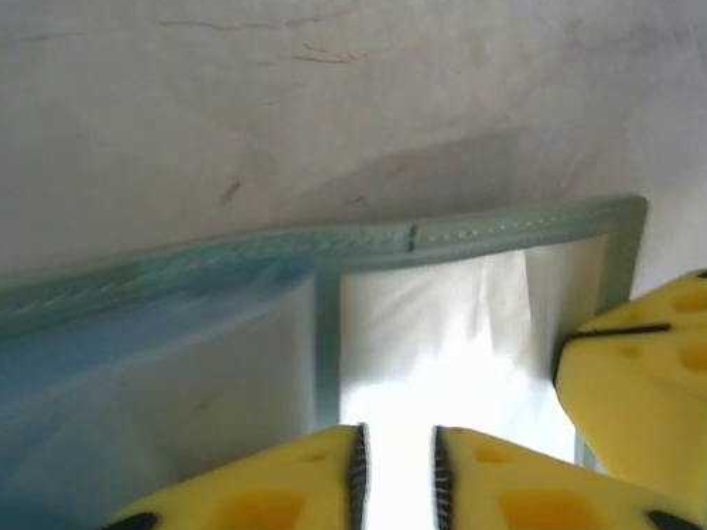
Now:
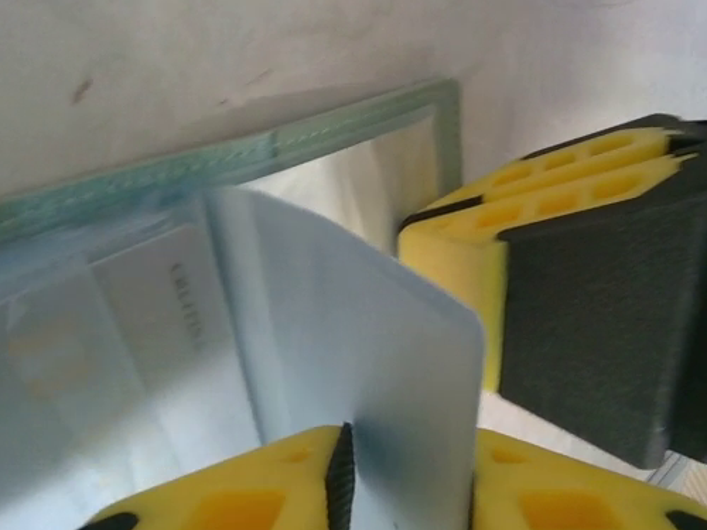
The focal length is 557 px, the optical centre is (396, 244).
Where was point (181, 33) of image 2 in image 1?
[330, 131]
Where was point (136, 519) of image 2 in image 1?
on the gripper
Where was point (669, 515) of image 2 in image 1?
on the gripper
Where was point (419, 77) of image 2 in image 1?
[543, 166]
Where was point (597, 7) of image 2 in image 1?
out of view
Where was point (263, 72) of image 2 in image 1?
[400, 167]
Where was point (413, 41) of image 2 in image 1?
[542, 131]
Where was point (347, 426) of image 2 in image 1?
on the gripper
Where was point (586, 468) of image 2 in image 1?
on the gripper
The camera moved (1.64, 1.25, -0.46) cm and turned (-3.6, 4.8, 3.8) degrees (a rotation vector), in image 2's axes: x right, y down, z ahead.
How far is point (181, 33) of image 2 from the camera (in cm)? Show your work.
Match in image 1: (330, 131)
Lens distortion: small
With the camera's turn undone = (330, 131) rotated by (3.6, -4.8, -3.8) degrees = (272, 99)
Disparity in x = 272 - 181 = 91 px
Pixels from centre = 272 - 396 = -124 px
Depth = (focal length · move right - pixels from centre · move ahead) / disparity = (557 · 1.64 - (-124) · (-0.46)) / 91 = (913.48 - 57.04) / 91 = 856.44 / 91 = 9.4 cm
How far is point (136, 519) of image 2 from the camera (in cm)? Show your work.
Match in image 1: it moves with the camera, so can't triangulate
Depth by eye ≈ 6.1 cm
